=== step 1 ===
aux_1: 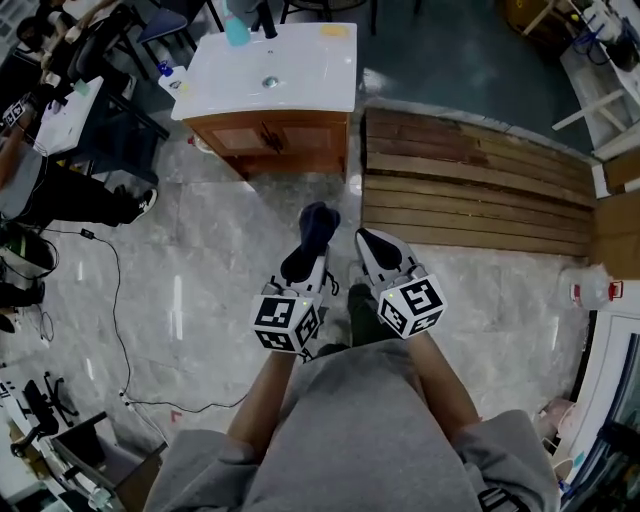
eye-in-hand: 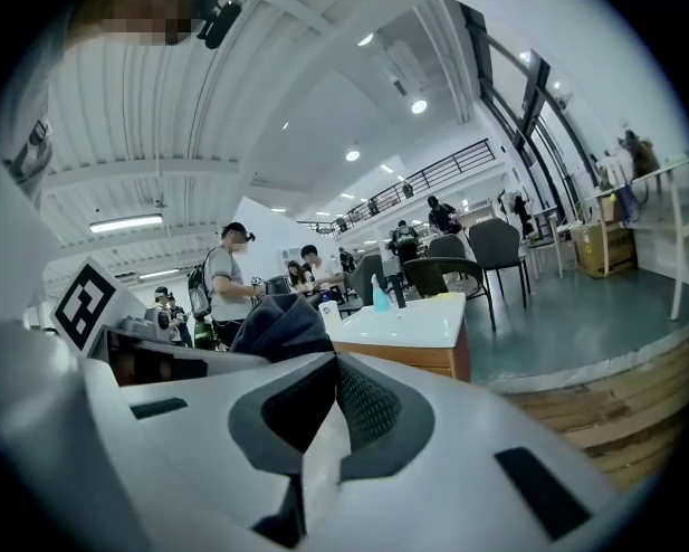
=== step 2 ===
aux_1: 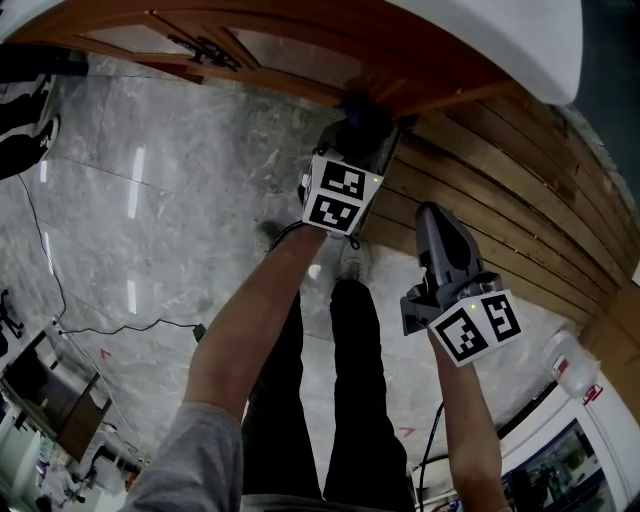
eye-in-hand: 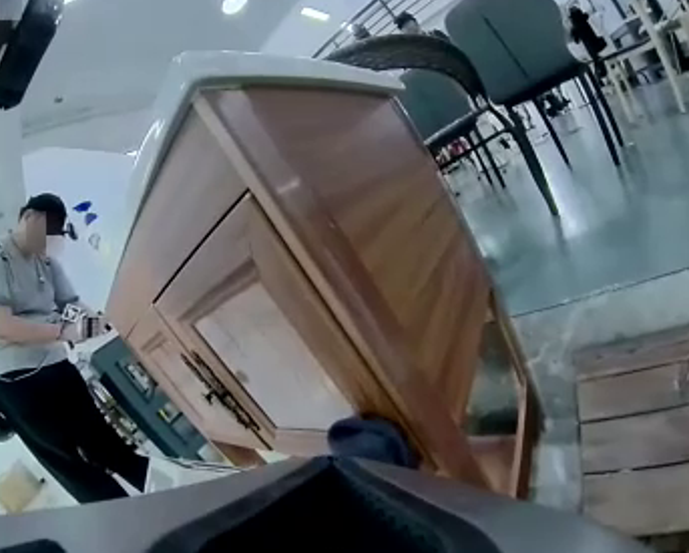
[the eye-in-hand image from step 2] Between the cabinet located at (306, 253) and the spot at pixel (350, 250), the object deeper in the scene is the spot at pixel (350, 250).
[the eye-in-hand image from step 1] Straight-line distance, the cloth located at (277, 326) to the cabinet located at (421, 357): 19 in.
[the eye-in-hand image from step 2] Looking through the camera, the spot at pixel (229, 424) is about 18 in away.
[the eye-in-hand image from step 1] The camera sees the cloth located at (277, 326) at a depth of 5 in.
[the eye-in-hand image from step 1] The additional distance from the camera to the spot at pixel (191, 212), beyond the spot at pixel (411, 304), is 58 in.
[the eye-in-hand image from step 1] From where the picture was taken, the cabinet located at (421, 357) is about 18 in away.
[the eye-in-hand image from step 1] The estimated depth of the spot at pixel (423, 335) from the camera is 18 in.
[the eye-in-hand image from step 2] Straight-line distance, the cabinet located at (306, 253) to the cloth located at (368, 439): 6 in.
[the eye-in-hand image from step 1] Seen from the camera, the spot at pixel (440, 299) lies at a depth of 27 in.
